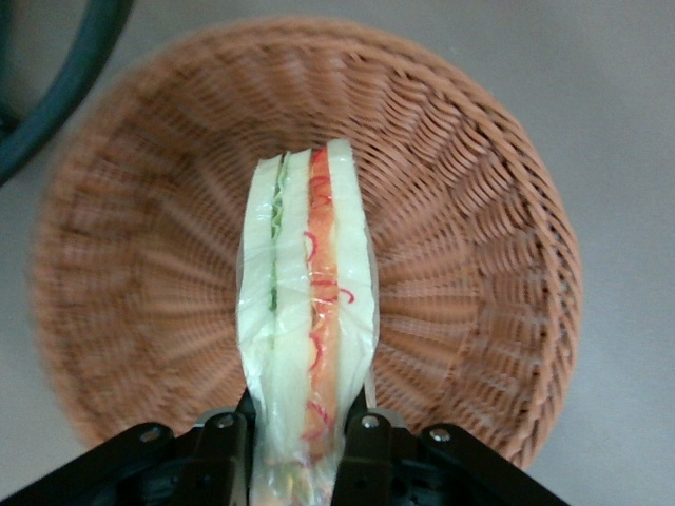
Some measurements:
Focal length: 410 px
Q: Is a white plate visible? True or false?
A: False
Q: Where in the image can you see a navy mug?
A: I don't see a navy mug.
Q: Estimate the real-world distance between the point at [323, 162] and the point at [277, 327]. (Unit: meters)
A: Approximately 0.067 meters
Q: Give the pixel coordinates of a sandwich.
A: [308, 317]
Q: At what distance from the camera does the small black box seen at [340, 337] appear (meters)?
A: I can't see the small black box here.
